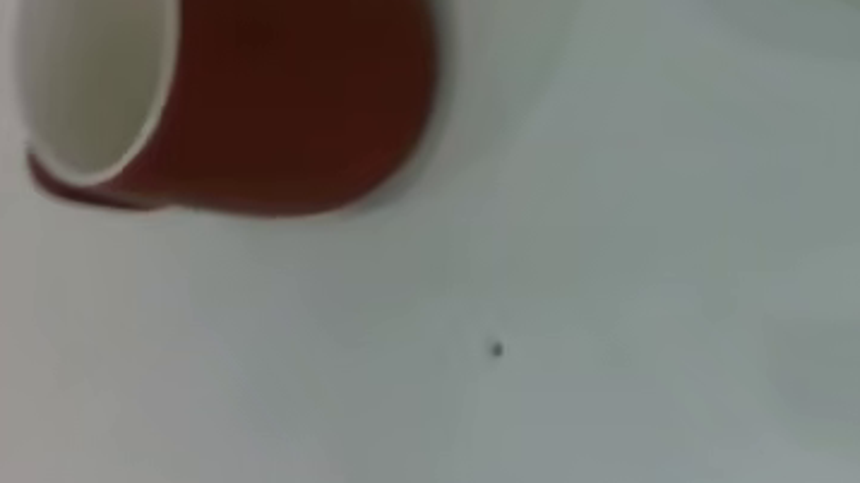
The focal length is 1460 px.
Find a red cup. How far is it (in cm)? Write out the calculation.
Pixel: (224, 54)
Endpoints: (17, 35), (435, 58)
Apparent span = sqrt((435 - 17)**2 + (58 - 35)**2) = 419 px
Real span ~ 11.3 cm
Depth = focal length * real span / apparent span = 1460 * 11.3 / 419 = 39.4 cm
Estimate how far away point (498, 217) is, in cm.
41.6
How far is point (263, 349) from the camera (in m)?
0.482
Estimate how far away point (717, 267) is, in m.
0.370
